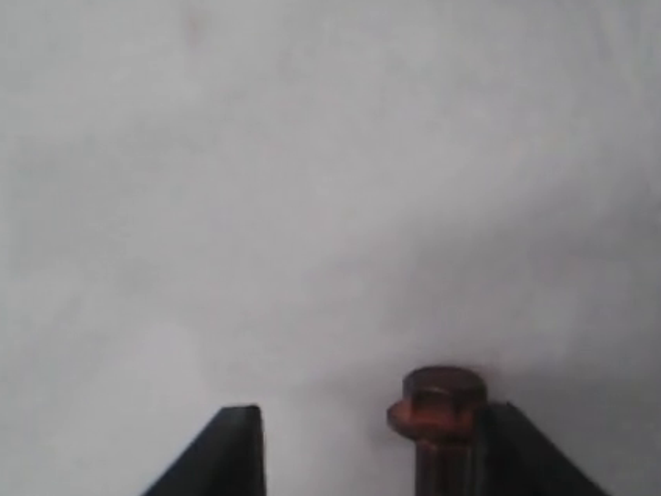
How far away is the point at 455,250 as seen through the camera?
151 mm

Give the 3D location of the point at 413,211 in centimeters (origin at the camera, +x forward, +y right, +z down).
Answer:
(15.3, 1.7, -0.7)

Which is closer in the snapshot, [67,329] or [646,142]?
[646,142]

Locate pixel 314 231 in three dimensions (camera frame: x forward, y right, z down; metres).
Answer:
(0.157, -0.003, -0.003)

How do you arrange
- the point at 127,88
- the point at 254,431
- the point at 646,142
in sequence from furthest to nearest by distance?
the point at 127,88 → the point at 646,142 → the point at 254,431

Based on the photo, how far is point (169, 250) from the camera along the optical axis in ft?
0.537

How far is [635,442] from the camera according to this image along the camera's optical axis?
0.482ft

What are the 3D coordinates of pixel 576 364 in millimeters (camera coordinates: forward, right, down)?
(148, 48, 23)

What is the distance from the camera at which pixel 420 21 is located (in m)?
0.150

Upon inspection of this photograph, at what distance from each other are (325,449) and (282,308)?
0.101 feet

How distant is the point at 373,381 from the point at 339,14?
7.4cm

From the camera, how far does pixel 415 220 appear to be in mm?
153

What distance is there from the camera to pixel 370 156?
15.4 cm

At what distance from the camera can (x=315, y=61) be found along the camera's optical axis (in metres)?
0.155

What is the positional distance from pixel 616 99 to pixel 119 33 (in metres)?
0.101

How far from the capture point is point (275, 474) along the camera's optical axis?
0.162 m

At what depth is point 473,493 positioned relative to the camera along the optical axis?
11.5 centimetres

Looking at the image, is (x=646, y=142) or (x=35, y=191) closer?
(x=646, y=142)

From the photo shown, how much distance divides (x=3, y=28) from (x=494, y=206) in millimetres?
110

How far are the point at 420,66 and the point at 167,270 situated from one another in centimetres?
6.7

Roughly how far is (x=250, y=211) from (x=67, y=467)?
0.070 metres

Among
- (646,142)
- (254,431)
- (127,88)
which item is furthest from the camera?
(127,88)

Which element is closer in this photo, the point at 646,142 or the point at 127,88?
the point at 646,142
